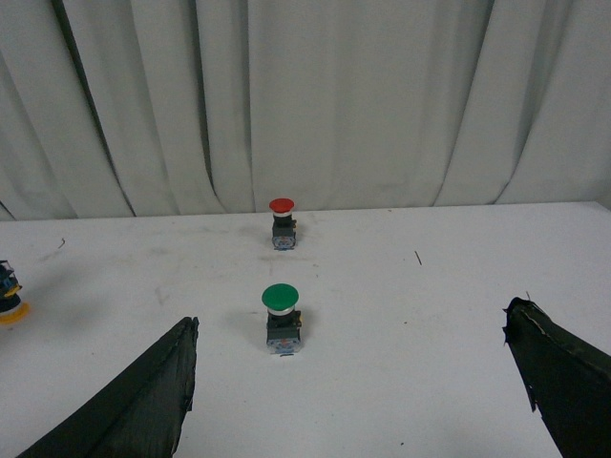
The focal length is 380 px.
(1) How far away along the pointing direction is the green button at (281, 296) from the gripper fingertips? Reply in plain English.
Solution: Approximately 23.2 cm.
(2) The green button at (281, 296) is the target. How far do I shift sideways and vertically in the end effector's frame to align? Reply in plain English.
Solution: Shift 3.5 cm left and 18.3 cm down.
